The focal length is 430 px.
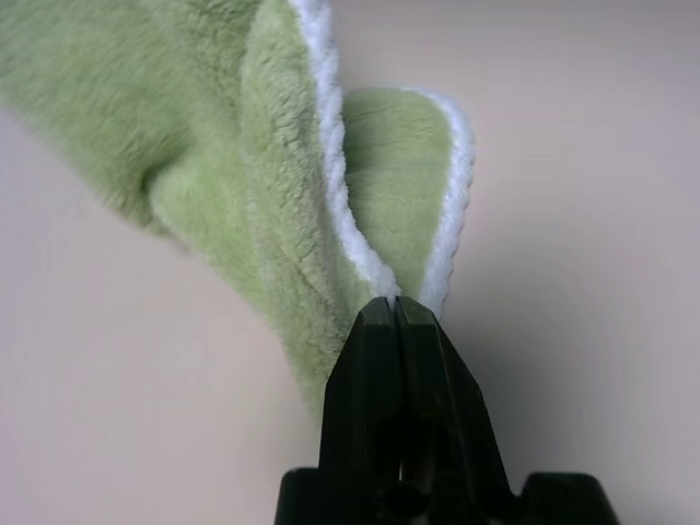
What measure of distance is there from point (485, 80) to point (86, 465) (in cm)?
25.2

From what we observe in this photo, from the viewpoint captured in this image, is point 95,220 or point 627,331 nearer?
point 627,331

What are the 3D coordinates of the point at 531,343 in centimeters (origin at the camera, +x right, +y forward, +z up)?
(6.0, 14.4, -2.5)

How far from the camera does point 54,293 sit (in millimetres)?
259

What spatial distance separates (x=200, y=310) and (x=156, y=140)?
7.9cm

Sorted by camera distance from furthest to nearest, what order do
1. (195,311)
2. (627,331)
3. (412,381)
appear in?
(195,311)
(627,331)
(412,381)

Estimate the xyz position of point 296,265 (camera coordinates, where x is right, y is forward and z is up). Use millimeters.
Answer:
(-17, 139, 1)

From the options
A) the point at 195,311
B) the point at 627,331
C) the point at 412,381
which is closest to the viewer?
the point at 412,381

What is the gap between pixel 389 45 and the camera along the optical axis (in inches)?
8.86

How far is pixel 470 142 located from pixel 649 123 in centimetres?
6.3

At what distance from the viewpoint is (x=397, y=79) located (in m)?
0.213

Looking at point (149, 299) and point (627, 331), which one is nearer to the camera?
point (627, 331)

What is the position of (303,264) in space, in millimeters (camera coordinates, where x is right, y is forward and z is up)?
(-15, 137, 1)

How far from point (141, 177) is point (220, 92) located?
54 mm

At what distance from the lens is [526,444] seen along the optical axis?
13.3cm

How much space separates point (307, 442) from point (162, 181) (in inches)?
4.76

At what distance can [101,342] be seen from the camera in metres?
0.225

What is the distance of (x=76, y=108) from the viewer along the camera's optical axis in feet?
0.563

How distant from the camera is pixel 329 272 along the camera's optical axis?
0.452ft

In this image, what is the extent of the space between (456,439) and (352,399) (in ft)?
0.065

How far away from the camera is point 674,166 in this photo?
147mm

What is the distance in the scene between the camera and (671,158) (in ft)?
0.488
